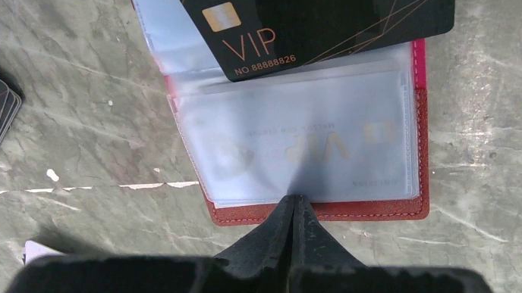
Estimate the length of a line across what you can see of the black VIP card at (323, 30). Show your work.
Physical span ~ 8.6 cm
Edges: (199, 30), (448, 30)
Apparent span = 448 - 199 = 249 px
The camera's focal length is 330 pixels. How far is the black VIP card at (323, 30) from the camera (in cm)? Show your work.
Distance from the camera = focal length * physical span / apparent span = 330 * 8.6 / 249 = 11.4 cm
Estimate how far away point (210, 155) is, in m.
0.144
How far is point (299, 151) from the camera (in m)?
0.137
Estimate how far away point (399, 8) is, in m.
0.107
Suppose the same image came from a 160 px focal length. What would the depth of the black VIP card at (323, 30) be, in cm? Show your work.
Distance from the camera = focal length * physical span / apparent span = 160 * 8.6 / 249 = 5.5 cm
